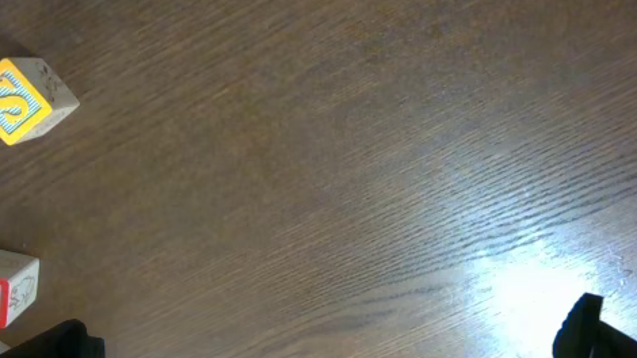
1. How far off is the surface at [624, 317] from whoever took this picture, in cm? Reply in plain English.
The surface at [624, 317] lies at roughly 29.6 centimetres from the camera.
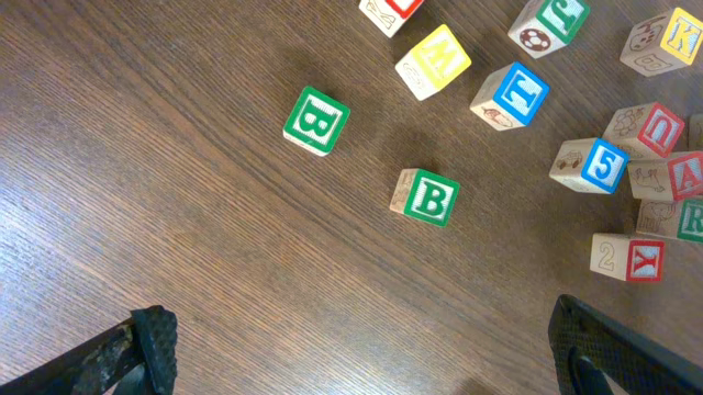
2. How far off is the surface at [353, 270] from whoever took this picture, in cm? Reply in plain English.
The surface at [353, 270] lies at roughly 24.7 centimetres from the camera.
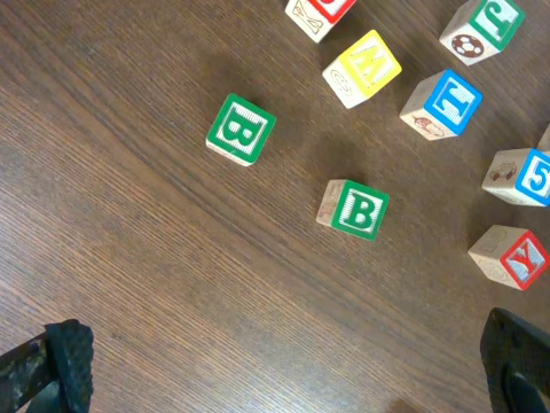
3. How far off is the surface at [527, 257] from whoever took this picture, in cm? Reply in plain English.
The surface at [527, 257] lies at roughly 24.3 centimetres from the camera.
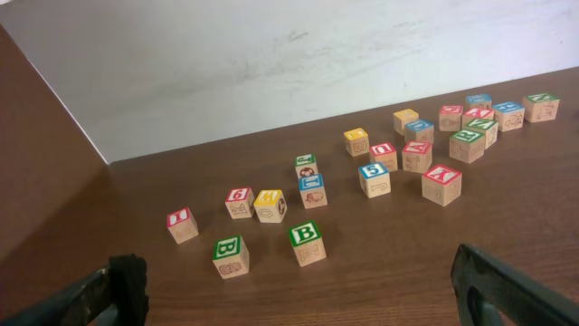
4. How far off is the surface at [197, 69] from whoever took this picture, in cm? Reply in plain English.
The surface at [197, 69] lies at roughly 58.4 centimetres from the camera.
